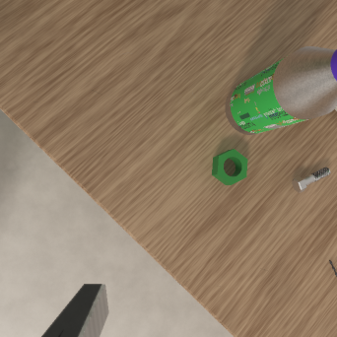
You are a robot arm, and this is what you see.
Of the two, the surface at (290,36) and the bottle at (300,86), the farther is the surface at (290,36).
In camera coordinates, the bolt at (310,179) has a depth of 43 cm.
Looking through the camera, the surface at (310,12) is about 45 cm away.
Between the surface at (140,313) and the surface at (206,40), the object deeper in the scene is the surface at (140,313).
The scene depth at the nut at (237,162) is 41 cm.
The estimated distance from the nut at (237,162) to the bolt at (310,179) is 9 cm.
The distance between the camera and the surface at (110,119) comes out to 39 cm.
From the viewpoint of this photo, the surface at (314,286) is 44 cm away.
